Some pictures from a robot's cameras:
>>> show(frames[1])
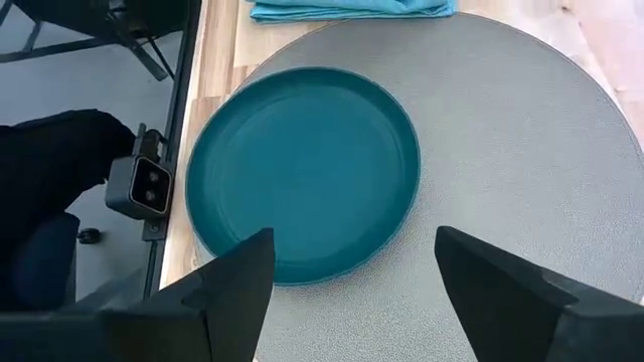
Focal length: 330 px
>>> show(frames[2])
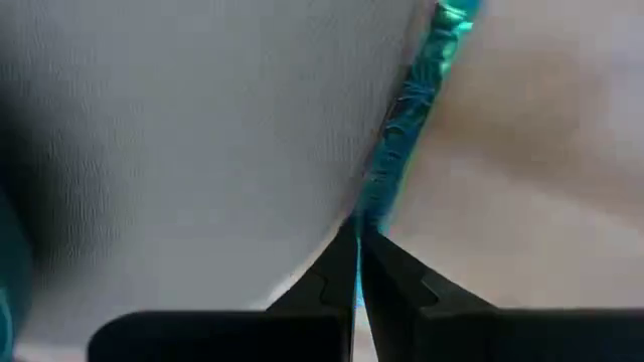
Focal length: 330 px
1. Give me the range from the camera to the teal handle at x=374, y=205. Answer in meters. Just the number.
0.109
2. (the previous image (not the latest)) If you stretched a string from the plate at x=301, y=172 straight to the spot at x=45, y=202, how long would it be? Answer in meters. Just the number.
0.876
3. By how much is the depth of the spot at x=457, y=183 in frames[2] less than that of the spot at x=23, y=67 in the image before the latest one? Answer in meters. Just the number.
1.674
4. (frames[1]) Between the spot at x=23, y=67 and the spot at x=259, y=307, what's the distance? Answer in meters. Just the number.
2.442
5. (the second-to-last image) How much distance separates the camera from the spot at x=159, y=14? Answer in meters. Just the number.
1.605
